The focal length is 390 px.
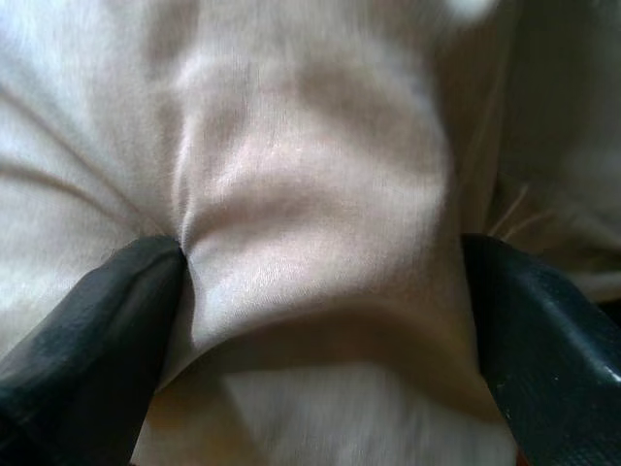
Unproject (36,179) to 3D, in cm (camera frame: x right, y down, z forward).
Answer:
(-6.5, -1.2, 9.2)

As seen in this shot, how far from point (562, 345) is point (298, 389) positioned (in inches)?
2.19

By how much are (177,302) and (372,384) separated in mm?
48

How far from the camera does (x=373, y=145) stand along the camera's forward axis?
0.068m

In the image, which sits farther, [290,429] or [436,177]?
[290,429]

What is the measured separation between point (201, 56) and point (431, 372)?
82 millimetres

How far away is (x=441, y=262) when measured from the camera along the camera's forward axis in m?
0.070

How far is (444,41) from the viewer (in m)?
0.071

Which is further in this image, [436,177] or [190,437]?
[190,437]

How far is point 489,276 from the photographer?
0.078 meters

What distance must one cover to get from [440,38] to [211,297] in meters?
0.067

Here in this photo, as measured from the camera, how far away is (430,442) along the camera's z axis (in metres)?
0.090

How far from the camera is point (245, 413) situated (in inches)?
3.59

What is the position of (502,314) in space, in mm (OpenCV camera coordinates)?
(38, 16, 75)

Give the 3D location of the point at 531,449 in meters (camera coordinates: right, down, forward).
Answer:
(0.042, 0.041, 0.071)

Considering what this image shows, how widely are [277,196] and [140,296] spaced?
3.2 cm

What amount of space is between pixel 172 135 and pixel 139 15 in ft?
0.076

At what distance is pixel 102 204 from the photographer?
3.67 inches

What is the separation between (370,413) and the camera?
0.090 metres

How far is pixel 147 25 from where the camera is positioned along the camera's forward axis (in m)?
0.075
